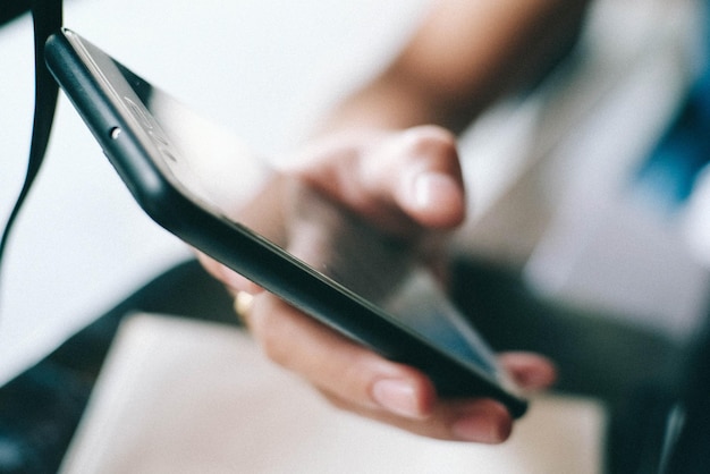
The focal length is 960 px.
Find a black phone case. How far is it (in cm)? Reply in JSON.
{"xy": [246, 240], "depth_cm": 21.3}
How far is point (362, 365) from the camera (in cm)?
27.7
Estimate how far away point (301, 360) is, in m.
0.287
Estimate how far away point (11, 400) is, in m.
0.315
